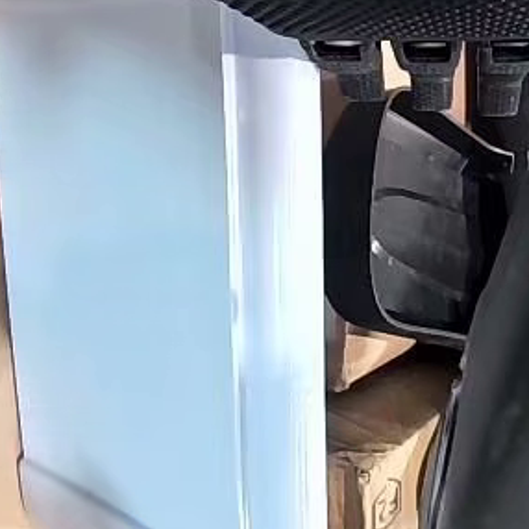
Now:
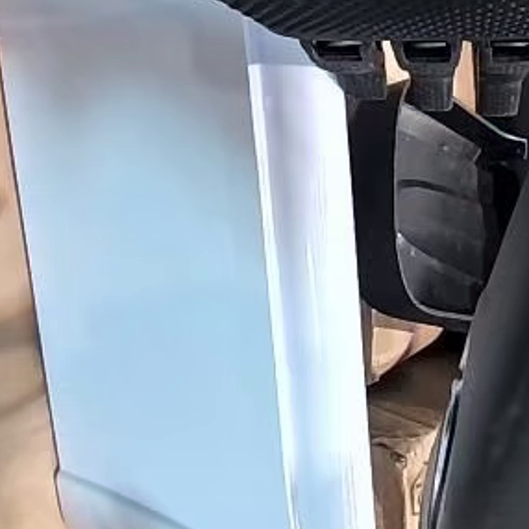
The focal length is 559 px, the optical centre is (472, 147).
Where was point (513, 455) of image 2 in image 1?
on the gripper
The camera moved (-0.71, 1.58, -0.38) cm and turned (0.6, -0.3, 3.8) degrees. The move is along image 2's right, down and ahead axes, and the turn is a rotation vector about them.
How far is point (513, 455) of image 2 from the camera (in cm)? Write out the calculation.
Match in image 1: it moves with the camera, so can't triangulate
Estimated depth ≈ 8.5 cm
